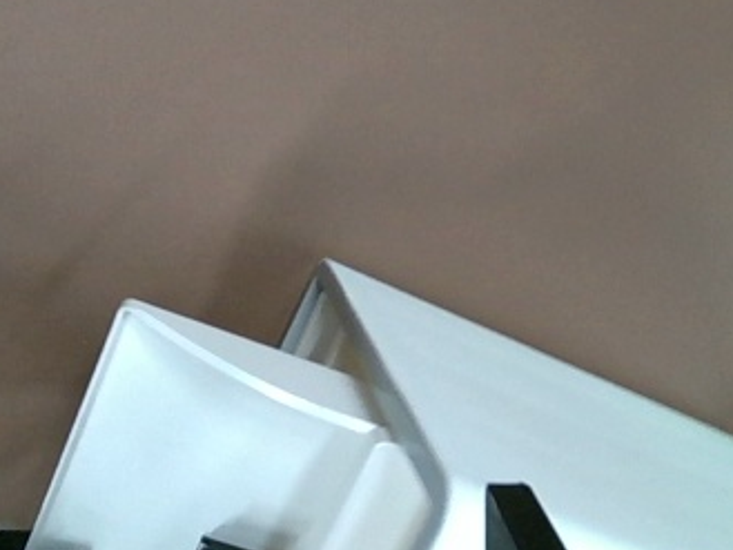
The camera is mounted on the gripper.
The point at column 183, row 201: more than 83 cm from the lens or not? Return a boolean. false
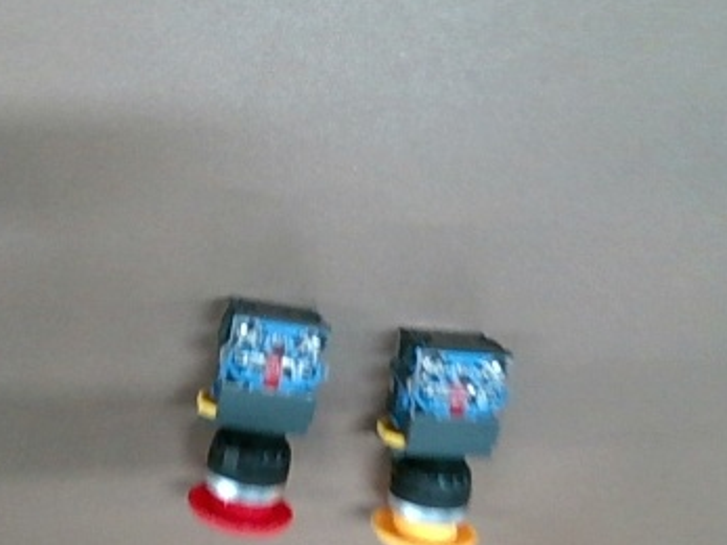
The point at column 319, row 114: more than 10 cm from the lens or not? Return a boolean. true
